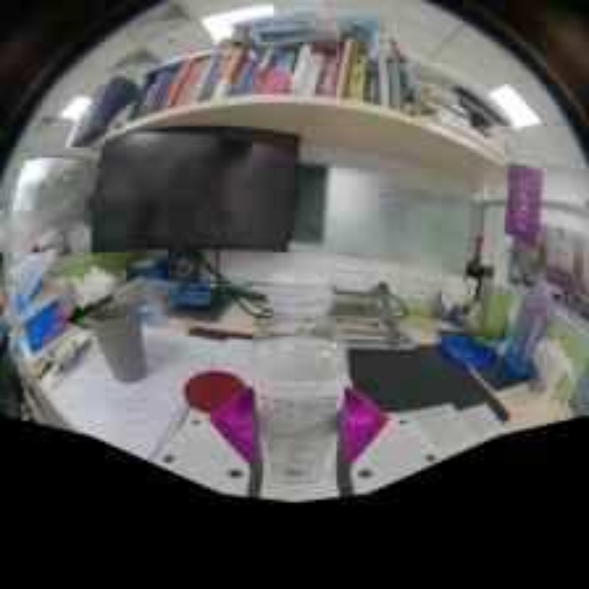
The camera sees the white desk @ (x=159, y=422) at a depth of 19.8 centimetres.
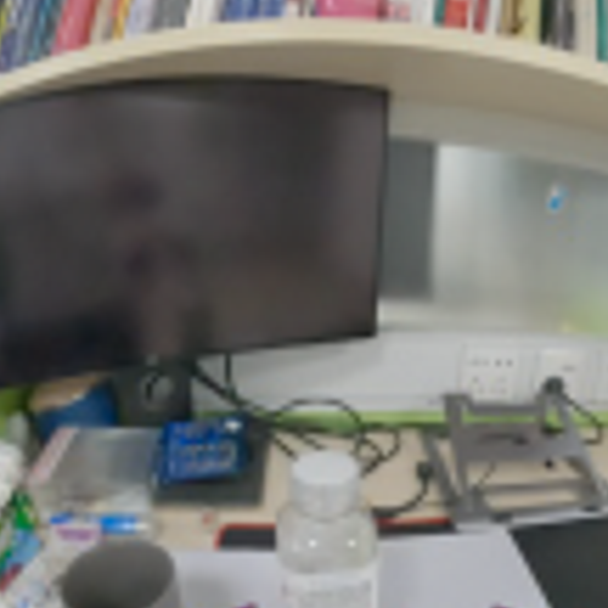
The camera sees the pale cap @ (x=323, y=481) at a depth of 24.8 centimetres.
